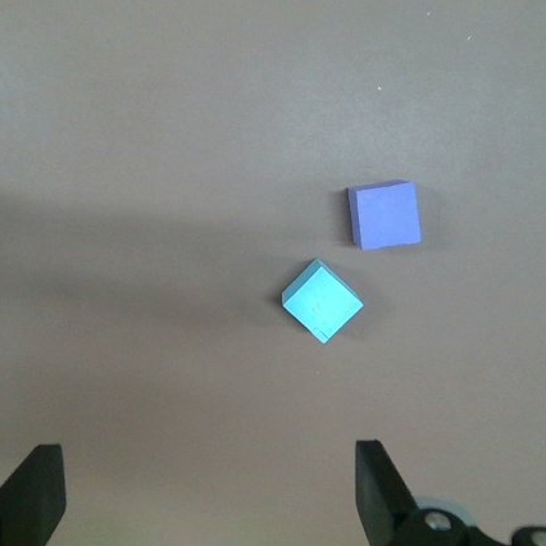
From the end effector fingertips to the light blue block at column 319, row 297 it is 36.6 cm.
